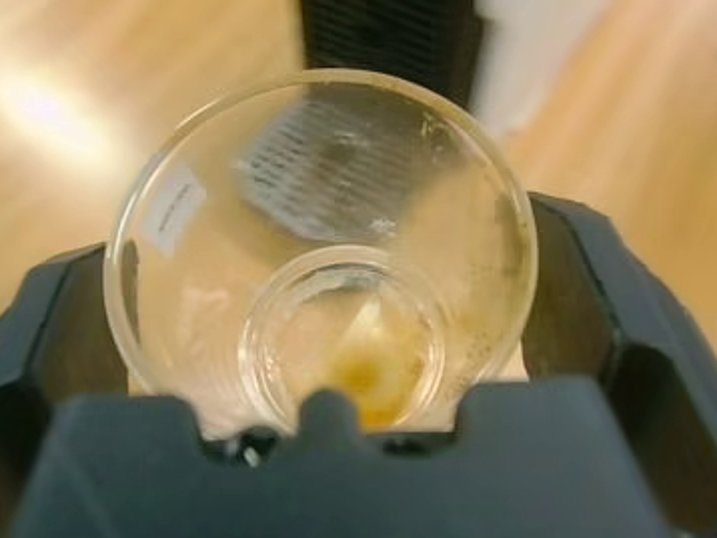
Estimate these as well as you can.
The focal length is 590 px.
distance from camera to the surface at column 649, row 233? About 30.4 cm from the camera.
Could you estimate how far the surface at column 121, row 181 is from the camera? About 31.7 cm from the camera.
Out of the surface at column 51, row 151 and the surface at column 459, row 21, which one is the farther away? The surface at column 51, row 151 is more distant.
